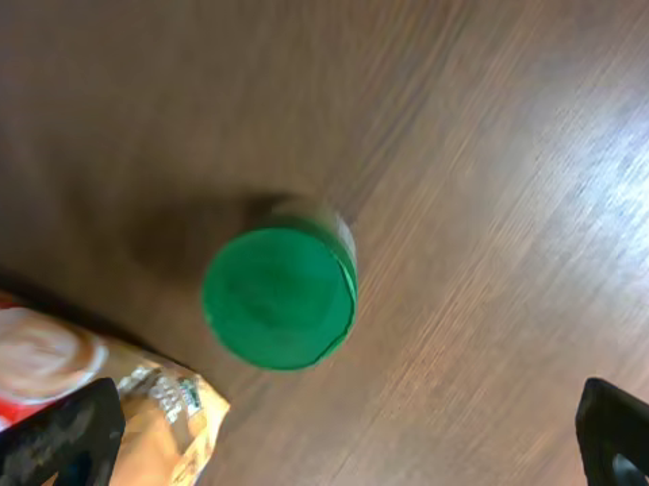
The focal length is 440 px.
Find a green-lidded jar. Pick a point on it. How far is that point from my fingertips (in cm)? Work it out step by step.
Where the fingertips would meet: at (353, 402), depth ≈ 9.5 cm
Green-lidded jar: at (281, 277), depth ≈ 18.3 cm
Ahead = object depth − fingertip depth = 18.3 − 9.5 = 8.8 cm
Right of the fingertips ≈ -3.0 cm
Down from the fingertips ≈ -2.0 cm
Straight-line distance = √(ahead² + right² + down²) = √(8.8² + (-3.0)² + (-2.0)²) = 9.5 cm
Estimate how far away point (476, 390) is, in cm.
29.3
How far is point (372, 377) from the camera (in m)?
0.29
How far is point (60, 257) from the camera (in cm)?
26.9
